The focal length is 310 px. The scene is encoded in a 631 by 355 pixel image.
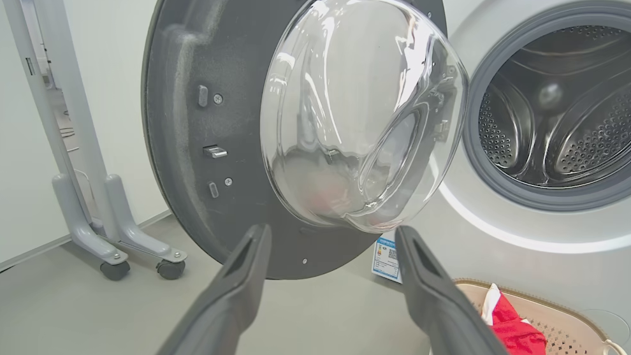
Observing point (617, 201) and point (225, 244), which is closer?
point (225, 244)

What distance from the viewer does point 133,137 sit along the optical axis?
77.3 centimetres

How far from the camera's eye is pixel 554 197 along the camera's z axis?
1.670ft

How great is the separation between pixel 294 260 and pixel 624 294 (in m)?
0.578

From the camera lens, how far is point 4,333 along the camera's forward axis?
1.988ft

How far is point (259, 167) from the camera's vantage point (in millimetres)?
293

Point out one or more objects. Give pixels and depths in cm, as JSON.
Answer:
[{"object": "cream basket", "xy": [579, 354], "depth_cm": 48.5}, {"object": "white wheeled stand", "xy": [72, 211], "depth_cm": 75.1}, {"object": "washing machine", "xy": [598, 233], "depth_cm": 48.5}]

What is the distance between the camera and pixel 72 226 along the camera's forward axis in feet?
2.490

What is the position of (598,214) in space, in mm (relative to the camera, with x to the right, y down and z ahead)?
(474, 62, 478)

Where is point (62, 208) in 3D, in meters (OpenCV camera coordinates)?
(-0.585, 0.071, 0.739)

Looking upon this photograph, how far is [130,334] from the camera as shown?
61.6 cm

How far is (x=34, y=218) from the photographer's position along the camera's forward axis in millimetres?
707

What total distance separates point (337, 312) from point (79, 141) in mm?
673

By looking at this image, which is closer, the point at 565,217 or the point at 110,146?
the point at 565,217

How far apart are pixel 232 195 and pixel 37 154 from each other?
661 millimetres

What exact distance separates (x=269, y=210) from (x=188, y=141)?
10.9 centimetres

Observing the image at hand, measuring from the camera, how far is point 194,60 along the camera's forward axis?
22.8 cm

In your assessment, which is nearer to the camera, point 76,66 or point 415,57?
point 415,57
